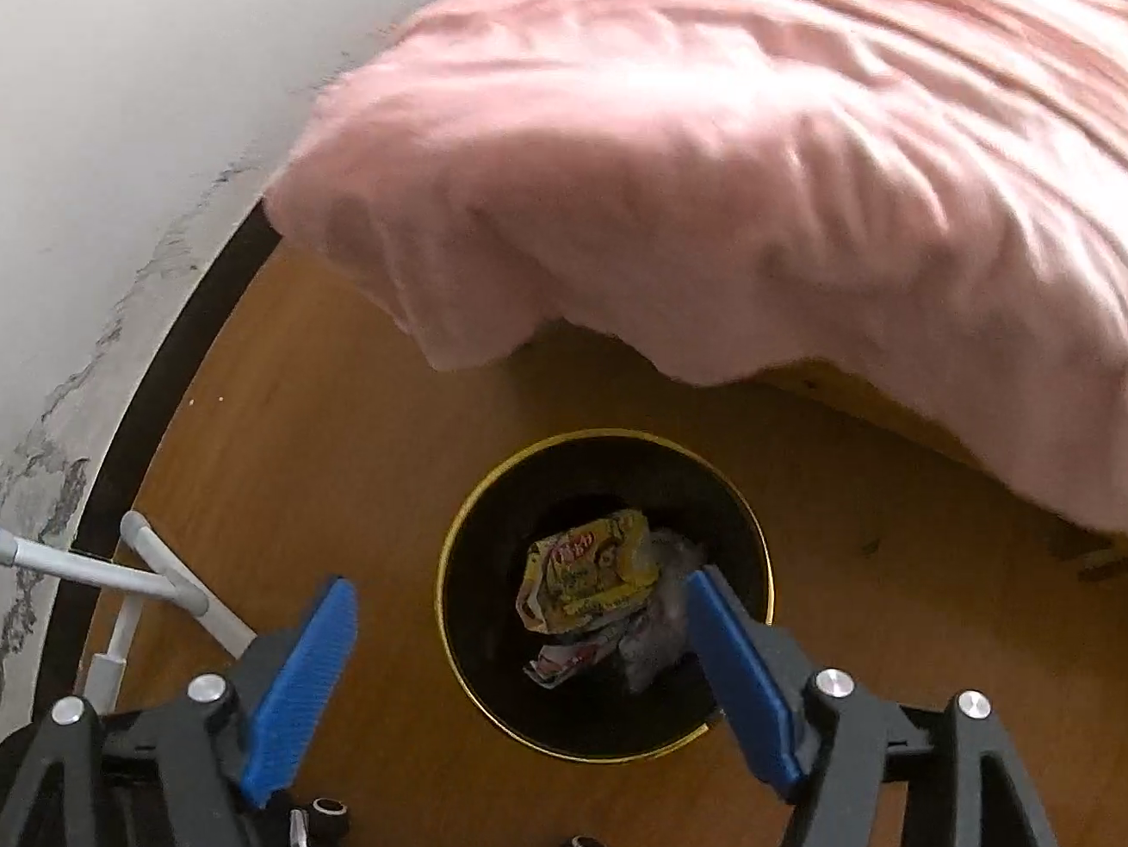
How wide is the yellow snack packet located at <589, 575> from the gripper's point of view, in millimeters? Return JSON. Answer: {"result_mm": 101}
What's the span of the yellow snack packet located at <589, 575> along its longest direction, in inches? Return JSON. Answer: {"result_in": 5.6}
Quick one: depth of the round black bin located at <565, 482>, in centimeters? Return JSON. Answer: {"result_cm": 46.0}
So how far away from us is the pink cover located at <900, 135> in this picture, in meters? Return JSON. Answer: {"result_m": 0.199}
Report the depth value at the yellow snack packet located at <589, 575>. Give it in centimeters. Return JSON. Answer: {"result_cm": 51.0}
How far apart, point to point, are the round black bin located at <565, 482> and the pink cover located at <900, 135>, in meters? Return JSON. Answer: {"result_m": 0.374}
